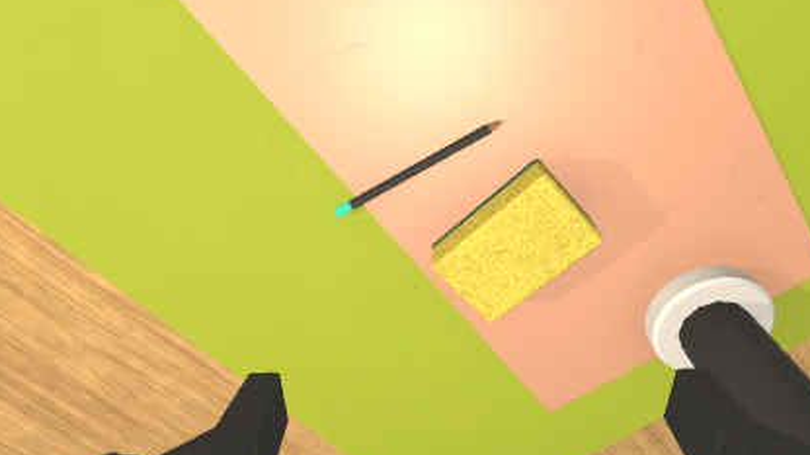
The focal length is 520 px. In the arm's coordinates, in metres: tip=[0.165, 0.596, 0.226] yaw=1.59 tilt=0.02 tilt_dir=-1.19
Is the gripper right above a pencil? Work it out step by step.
Pencil: at (418, 166)
Going straight down, the gripper lands at: (449, 113)
Offset right in the image ~ -0.021 m
Offset up in the image ~ -0.034 m
Image right, in the arm's axes = (cos(yaw), sin(yaw)) = (cos(1.59), sin(1.59)) = (-0.019, 1.000)
Image up, in the arm's axes = (-sin(yaw), cos(yaw)) = (-1.000, -0.019)
Move = offset right * image right + offset up * image up = -0.021 * (-0.019, 1.000) + (-0.034) * (-1.000, -0.019) = (0.034, -0.020) m
Target = tip + move = (0.165, 0.596) + (0.034, -0.020) = (0.199, 0.576) m
Length of the move = sqrt(0.034**2 + (-0.020)**2) = 0.039 m
Lined up (within 0.02 m)? 0.039 >= 0.02, so no
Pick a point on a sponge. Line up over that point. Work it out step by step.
Sponge: at (514, 243)
Going straight down, the gripper lands at: (449, 113)
Offset right in the image ~ 0.042 m
Offset up in the image ~ -0.077 m
Image right, in the arm's axes = (cos(yaw), sin(yaw)) = (cos(1.59), sin(1.59)) = (-0.019, 1.000)
Image up, in the arm's axes = (-sin(yaw), cos(yaw)) = (-1.000, -0.019)
Move = offset right * image right + offset up * image up = 0.042 * (-0.019, 1.000) + (-0.077) * (-1.000, -0.019) = (0.076, 0.043) m
Target = tip + move = (0.165, 0.596) + (0.076, 0.043) = (0.241, 0.639) m
Length of the move = sqrt(0.076**2 + 0.043**2) = 0.087 m
Lined up before moving (within 0.02 m)? 0.087 >= 0.02, so no
